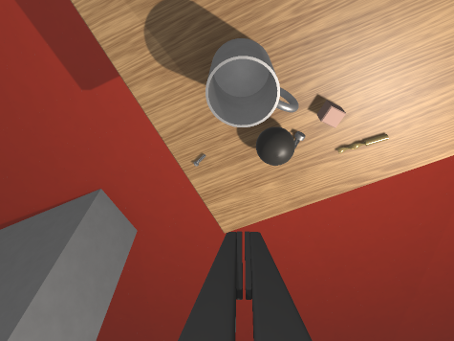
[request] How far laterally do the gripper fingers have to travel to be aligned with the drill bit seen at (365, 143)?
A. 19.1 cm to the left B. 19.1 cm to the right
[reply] B
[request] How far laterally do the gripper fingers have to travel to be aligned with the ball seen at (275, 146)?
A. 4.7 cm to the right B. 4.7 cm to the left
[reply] A
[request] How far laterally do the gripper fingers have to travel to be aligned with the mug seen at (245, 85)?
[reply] 0.5 cm to the right
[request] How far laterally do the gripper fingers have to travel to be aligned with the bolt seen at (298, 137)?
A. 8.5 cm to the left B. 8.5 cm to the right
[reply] B
